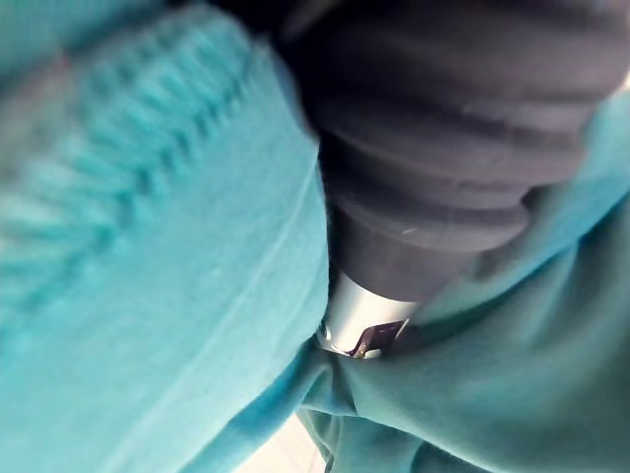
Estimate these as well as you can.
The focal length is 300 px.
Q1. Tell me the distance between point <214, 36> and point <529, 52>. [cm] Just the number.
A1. 4.2

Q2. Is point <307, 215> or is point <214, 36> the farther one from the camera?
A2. point <307, 215>

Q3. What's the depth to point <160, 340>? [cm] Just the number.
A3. 4.5

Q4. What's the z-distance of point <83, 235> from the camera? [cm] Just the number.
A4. 3.4

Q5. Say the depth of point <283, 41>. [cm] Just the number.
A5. 5.0

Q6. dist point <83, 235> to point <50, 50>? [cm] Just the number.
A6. 1.9

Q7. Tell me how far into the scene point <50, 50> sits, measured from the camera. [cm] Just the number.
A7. 3.0

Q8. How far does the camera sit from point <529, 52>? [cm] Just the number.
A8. 4.1

